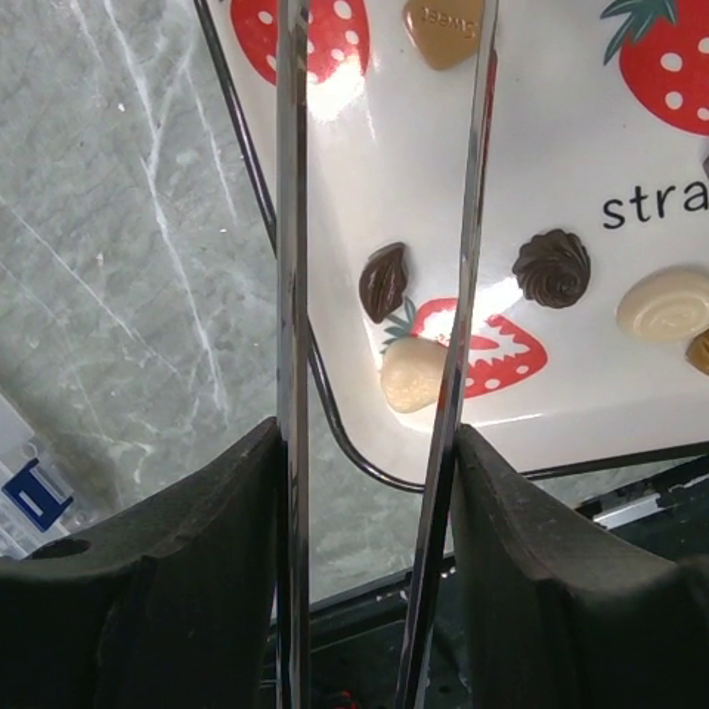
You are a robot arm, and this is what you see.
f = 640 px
To centre the chocolate at (553, 262) in a zoomed-in view, which direction should the image itself be dragged, right or left? -> left
From the camera's point of view, which way should the gripper move to get away from the chocolate at (553, 262), left or right? -> left
